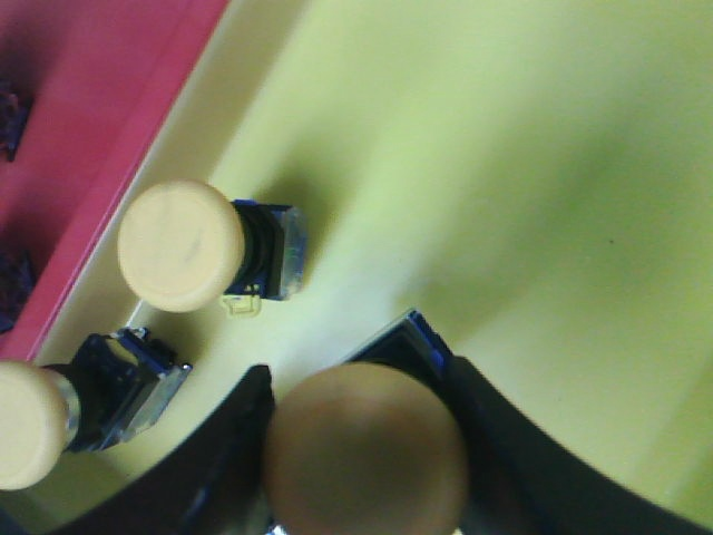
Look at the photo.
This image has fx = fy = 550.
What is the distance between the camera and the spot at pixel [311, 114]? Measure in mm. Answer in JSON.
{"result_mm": 234}
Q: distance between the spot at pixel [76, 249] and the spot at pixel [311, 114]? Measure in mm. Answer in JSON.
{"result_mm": 109}
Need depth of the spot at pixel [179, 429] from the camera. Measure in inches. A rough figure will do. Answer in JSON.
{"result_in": 9}
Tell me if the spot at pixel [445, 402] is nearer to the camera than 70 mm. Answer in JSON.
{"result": false}
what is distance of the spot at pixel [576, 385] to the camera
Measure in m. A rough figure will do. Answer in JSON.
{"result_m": 0.21}
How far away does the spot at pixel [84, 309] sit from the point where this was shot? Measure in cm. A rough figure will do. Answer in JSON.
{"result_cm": 23}
